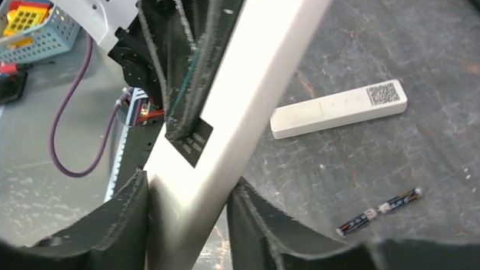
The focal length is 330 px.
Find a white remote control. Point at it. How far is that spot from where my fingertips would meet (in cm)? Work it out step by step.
Where the fingertips would meet: at (189, 177), depth ~ 15.0 cm
White remote control: at (370, 102), depth ~ 37.1 cm
Ahead = object depth - fingertip depth = 37.1 - 15.0 = 22.1 cm
Right of the fingertips ~ 20.1 cm
Down from the fingertips ~ -5.9 cm
Distance = sqrt(ahead**2 + right**2 + down**2) = sqrt(22.1**2 + 20.1**2 + (-5.9)**2) = 30.5 cm
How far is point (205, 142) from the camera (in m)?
0.121
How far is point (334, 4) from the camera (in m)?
0.502
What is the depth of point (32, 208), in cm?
51.6
